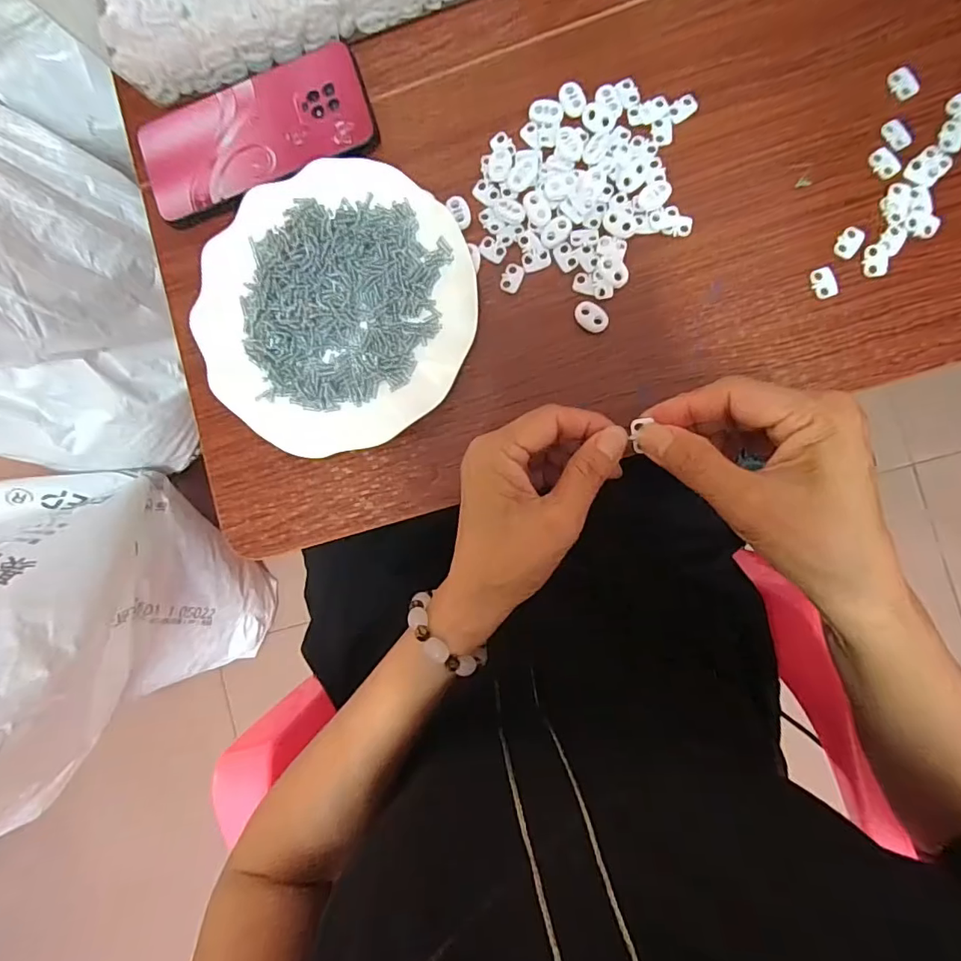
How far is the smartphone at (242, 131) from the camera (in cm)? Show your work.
Opposite edges: (147, 180), (365, 90)
True size parallel to the image plane ≈ 16.4 cm
Apparent size = √((365 - 147)² + (180 - 90)²) = 236 px
Focal length ≈ 510 px
Depth = focal length · true size / apparent size = 510 · 16.4 / 236 = 35.4 cm
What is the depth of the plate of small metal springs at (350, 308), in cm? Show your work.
Opposite edges: (331, 157), (331, 457)
True size parallel to the image plane ≈ 19.7 cm
Apparent size = 457 - 157 = 300 px
Depth = focal length · true size / apparent size = 510 · 19.7 / 300 = 33.5 cm
